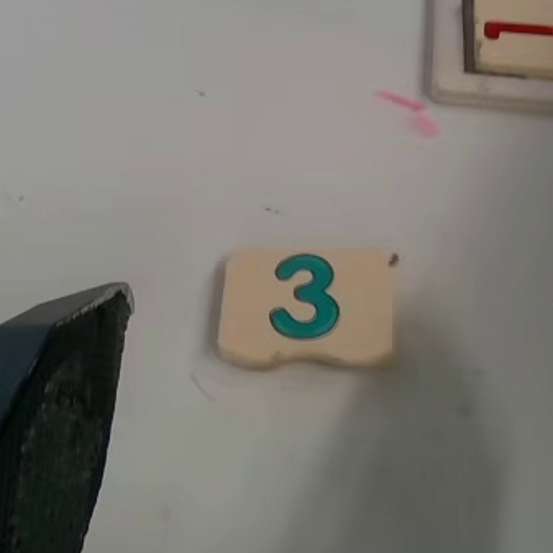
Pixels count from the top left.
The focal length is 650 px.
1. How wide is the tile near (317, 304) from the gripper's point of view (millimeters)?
36 millimeters.
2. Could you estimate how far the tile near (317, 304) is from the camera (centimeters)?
13.4 centimeters.
